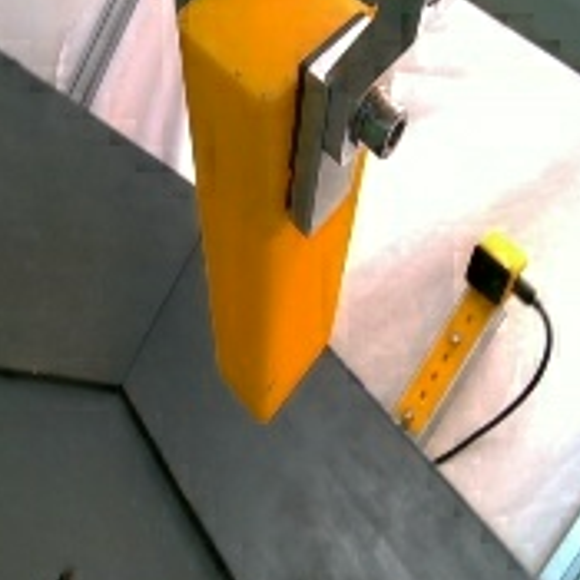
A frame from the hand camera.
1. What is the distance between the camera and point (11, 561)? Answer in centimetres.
30.3 centimetres
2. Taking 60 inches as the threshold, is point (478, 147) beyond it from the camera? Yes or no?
no
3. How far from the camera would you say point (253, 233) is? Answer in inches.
5.7 inches
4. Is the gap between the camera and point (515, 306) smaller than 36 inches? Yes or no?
yes
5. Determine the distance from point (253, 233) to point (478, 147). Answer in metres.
0.572 metres
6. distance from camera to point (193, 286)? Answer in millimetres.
601 millimetres
